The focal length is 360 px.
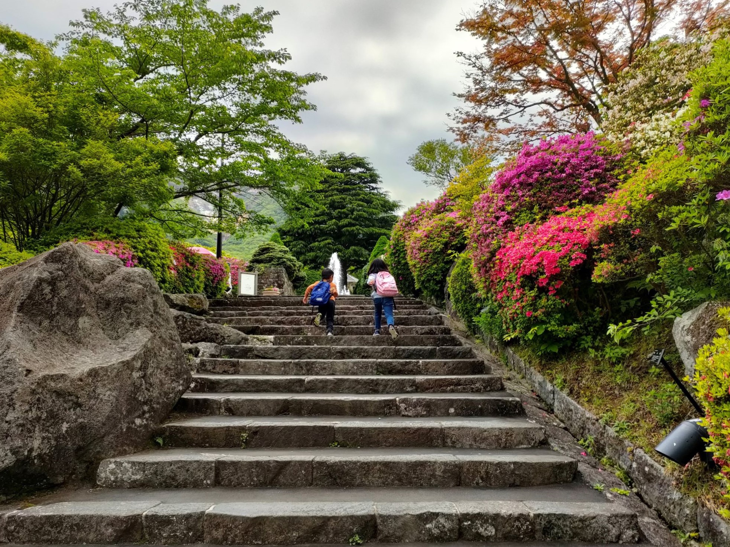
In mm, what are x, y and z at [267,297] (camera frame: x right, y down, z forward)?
(-2789, 688, 10148)

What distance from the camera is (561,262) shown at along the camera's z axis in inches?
148

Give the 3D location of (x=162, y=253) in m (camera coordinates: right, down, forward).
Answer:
(-4.20, -0.42, 7.38)

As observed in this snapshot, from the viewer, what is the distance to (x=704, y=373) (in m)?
2.15

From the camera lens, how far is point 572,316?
4.05 metres

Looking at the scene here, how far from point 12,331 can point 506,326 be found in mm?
4988

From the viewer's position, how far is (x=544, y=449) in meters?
3.38

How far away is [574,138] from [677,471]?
4.55 metres

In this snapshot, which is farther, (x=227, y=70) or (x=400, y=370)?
(x=227, y=70)

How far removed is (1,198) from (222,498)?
6285mm

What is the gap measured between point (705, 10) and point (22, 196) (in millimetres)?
13512

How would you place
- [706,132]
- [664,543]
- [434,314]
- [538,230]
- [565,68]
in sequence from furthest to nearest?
[565,68] > [434,314] > [538,230] > [706,132] > [664,543]

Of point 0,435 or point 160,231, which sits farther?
point 160,231

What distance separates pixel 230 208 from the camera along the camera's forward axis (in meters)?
10.1

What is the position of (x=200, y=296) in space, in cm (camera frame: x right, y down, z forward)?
(-318, 45, 690)

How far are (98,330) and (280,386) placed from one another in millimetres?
2005

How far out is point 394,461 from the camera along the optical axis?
299 centimetres

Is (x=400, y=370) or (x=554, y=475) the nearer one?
(x=554, y=475)

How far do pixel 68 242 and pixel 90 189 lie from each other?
3284 mm

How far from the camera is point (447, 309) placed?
7.45 meters

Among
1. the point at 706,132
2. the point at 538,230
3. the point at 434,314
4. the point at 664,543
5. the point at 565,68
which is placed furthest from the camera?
the point at 565,68

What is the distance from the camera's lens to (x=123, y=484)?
2926 mm

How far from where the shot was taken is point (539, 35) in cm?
861
